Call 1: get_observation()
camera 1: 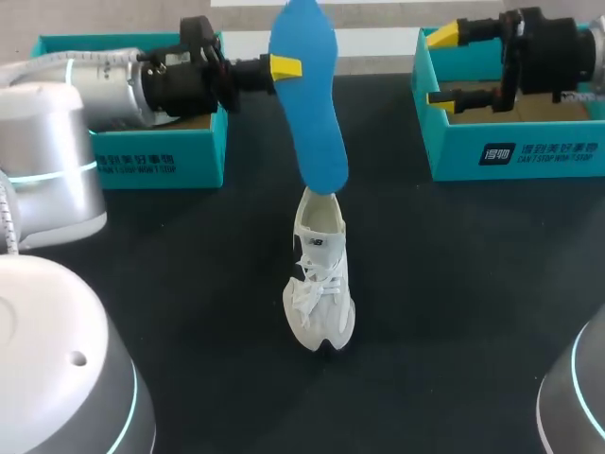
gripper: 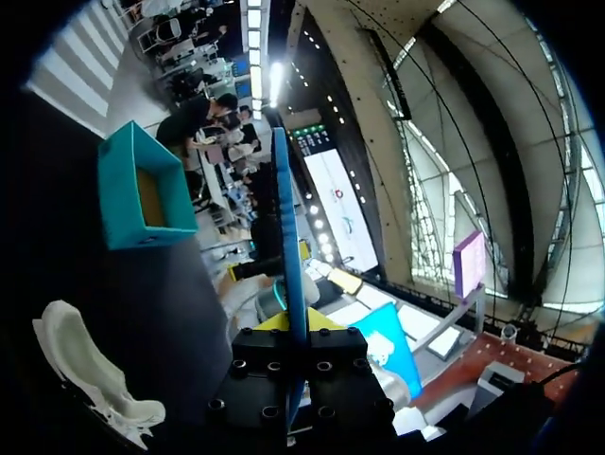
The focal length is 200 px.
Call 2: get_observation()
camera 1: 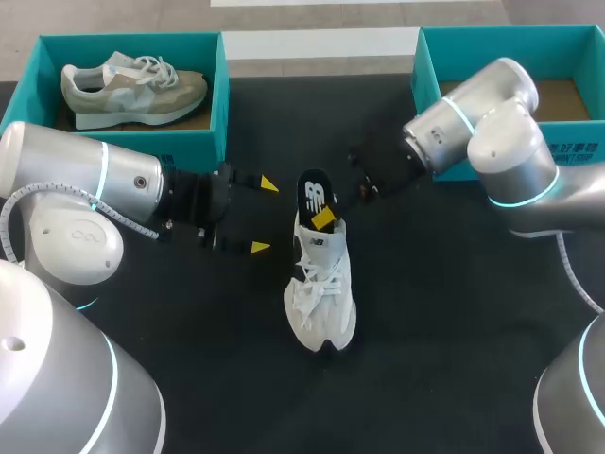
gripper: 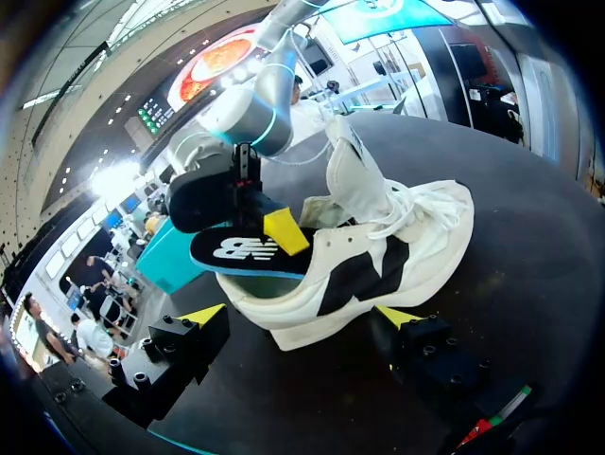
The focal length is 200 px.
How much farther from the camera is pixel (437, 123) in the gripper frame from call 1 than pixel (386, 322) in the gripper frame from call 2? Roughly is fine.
3.9 metres
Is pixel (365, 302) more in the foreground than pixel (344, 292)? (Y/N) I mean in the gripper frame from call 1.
Y
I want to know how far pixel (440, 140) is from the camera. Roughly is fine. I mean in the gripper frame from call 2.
0.3 metres
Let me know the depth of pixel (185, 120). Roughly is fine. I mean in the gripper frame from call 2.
5.5 metres
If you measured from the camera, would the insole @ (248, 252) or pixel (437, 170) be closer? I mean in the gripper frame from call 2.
the insole @ (248, 252)
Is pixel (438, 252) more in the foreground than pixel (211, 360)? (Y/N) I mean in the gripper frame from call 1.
N
